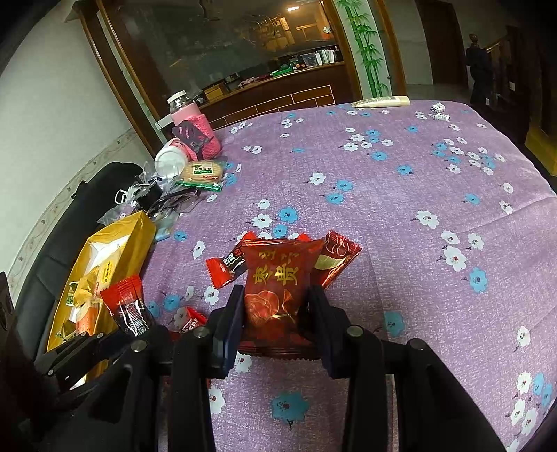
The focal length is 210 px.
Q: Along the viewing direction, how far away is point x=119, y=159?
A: Around 129.6 cm
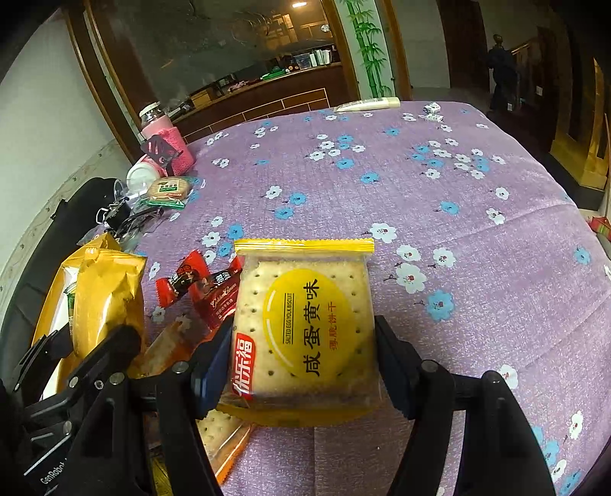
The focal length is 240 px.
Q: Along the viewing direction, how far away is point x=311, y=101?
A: Around 91.1 cm
